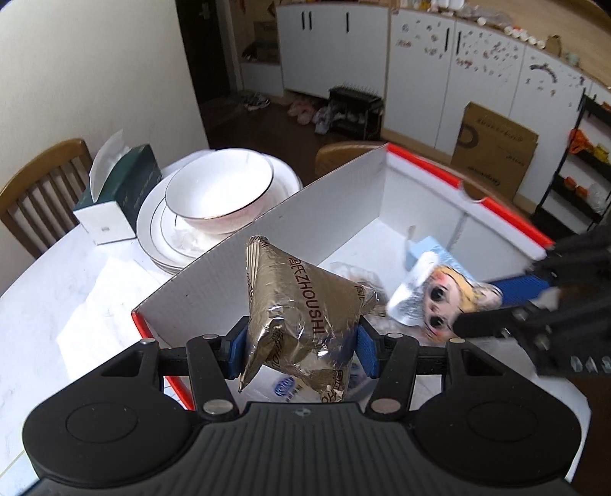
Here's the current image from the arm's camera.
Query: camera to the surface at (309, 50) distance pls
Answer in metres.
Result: 1.775
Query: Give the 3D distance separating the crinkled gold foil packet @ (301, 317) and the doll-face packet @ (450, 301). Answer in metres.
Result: 0.099
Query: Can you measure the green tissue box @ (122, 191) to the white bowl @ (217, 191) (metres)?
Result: 0.146
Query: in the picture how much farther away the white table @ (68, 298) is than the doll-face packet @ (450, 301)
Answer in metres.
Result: 0.141
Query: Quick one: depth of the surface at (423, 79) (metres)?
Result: 1.377
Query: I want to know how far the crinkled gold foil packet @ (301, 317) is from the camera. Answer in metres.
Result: 0.120
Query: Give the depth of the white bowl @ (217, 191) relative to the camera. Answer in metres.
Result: 0.306
